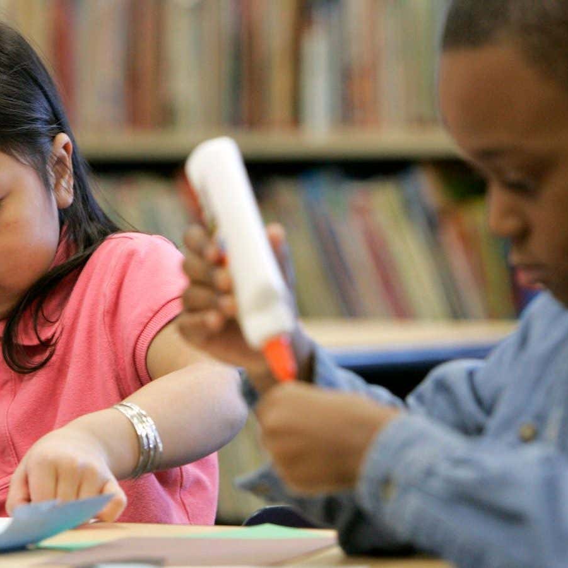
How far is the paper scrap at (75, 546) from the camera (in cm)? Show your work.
Opposite edges: (36, 546), (100, 544)
Actual size ≈ 3.7 cm
Apparent size = √((100 - 36)² + (546 - 544)²) = 64 px
Focal length ≈ 2870 px
Distance from the camera = focal length × actual size / apparent size = 2870 × 3.7 / 64 = 165.9 cm
